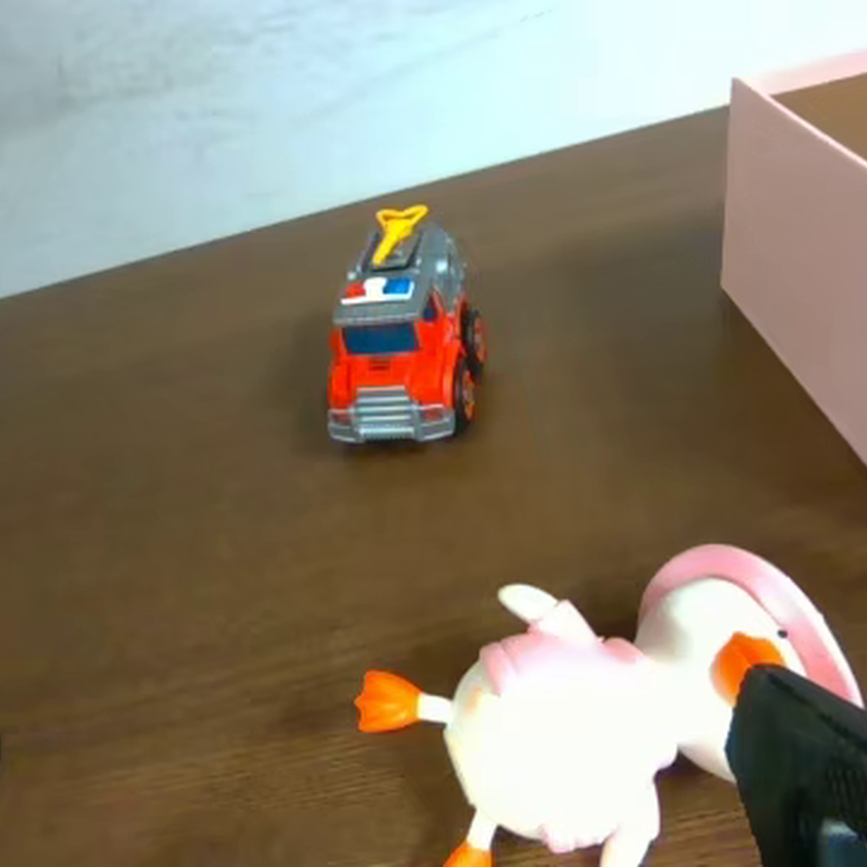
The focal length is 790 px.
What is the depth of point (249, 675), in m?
0.28
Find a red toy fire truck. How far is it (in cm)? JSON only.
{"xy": [405, 369], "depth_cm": 32.6}
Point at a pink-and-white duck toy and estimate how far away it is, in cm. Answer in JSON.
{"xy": [576, 709], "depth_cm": 19.2}
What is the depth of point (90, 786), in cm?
26.0
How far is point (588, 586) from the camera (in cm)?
27.4
